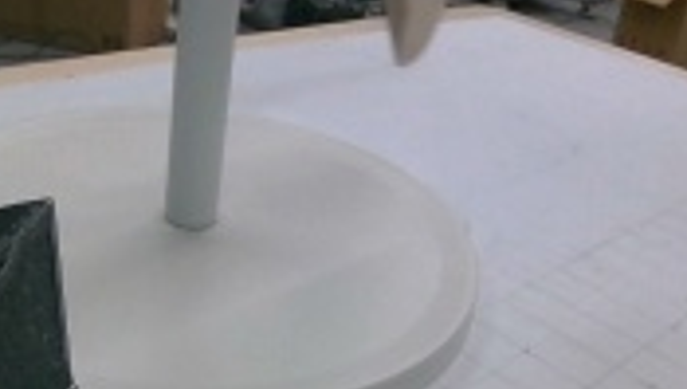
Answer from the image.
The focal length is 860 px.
how far is the spot at (547, 351) from the spot at (107, 76) in real life
Measure in cm. Tell me briefly. Answer: Somewhere around 28.6 cm.
which is deeper the spot at (516, 49) or the spot at (547, 351)
Tell me briefly. Answer: The spot at (516, 49), I'd say.
Estimate the real-world distance between the spot at (677, 13) and the spot at (469, 371). Measure in cm. Tell me briefly. Answer: About 275.9 cm.
If I'm looking through this camera, how far away is the spot at (469, 371)? Measure in cm. Tell me briefly. Answer: Approximately 27.2 cm.
Let me know the depth of the spot at (677, 13). Measure in cm. Answer in a sentence. Answer: It's about 275.7 cm away.
Need to know the nearer one: the spot at (261, 190) or the spot at (107, 76). Answer in a sentence. Answer: That's the spot at (261, 190).
Need depth of the spot at (210, 182) from the camera. Measure in cm. Answer in a sentence. Answer: It's roughly 29.8 cm from the lens.
